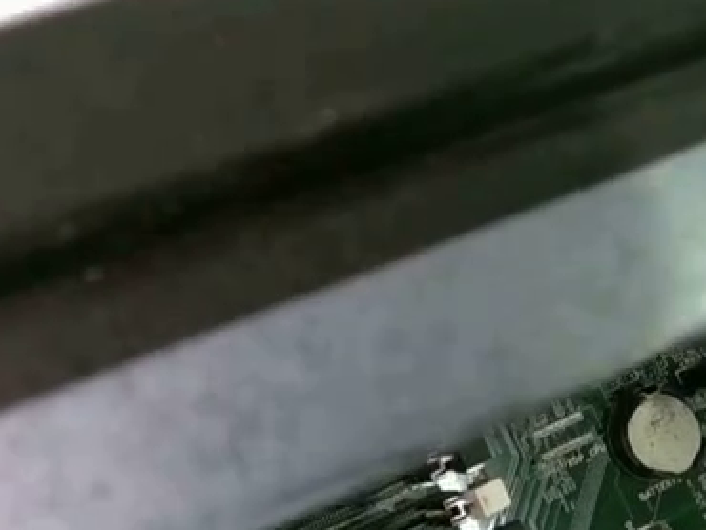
point (693,412) z-depth:
20 centimeters
3D dist point (674,469) to the coin battery seen at (659,431):
1 centimeter
range to the coin battery seen at (659,431):
19 centimeters
